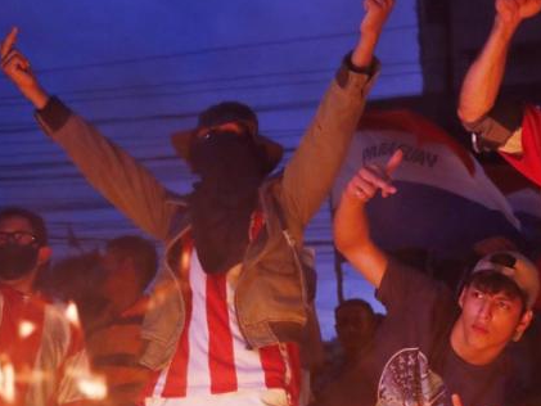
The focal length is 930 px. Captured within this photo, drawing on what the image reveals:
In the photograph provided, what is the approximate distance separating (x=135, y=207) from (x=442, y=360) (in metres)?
1.63

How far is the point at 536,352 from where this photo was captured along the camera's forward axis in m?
4.85

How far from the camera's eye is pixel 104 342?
527 cm

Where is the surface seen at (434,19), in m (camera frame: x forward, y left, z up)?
(18.54, -3.25, 3.61)

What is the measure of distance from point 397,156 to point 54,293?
9.44ft

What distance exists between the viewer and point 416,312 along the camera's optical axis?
4.51 metres

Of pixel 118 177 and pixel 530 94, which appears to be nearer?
pixel 118 177

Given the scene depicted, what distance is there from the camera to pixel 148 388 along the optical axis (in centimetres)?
382

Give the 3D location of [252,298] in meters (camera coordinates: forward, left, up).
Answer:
(3.73, 0.07, -0.38)

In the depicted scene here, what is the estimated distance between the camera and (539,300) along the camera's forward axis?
4.90 m

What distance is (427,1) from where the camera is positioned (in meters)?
18.2

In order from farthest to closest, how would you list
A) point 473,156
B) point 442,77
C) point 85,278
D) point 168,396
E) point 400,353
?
1. point 442,77
2. point 473,156
3. point 85,278
4. point 400,353
5. point 168,396

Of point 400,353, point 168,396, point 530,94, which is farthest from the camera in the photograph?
point 530,94

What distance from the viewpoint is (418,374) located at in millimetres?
4358

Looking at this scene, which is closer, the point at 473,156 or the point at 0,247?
the point at 0,247

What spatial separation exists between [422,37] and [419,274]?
54.4 ft

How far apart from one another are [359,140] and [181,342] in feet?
11.9

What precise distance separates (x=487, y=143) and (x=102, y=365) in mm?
2651

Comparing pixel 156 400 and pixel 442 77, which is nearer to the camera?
pixel 156 400

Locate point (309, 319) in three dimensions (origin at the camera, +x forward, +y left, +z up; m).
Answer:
(3.92, -0.16, -0.49)

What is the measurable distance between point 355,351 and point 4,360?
2.67 metres

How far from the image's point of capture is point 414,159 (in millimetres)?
7039

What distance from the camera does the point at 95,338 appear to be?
5.35 m
